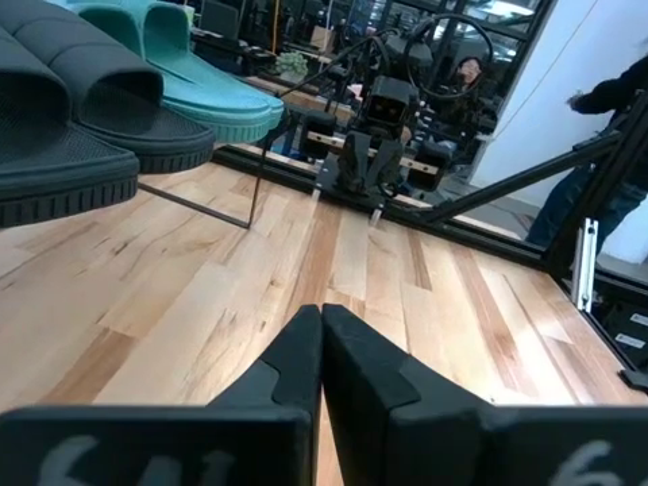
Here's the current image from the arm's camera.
<question>Range to the spot at pixel (400, 161)? I need it in inches.</question>
<answer>Approx. 22.3 inches</answer>
<question>what is distance of the spot at pixel (224, 124) to the camera
I need it in inches.</question>
<answer>Approx. 11.6 inches</answer>
<question>Less than 80 inches between the lens and the spot at pixel (521, 143)? Answer yes or no.</question>
<answer>No</answer>
<question>distance from camera to the spot at pixel (431, 311)? I need it in inches.</question>
<answer>Approx. 20.5 inches</answer>
<question>the depth at the spot at pixel (56, 463)? I need it in inches.</question>
<answer>Approx. 1.3 inches</answer>
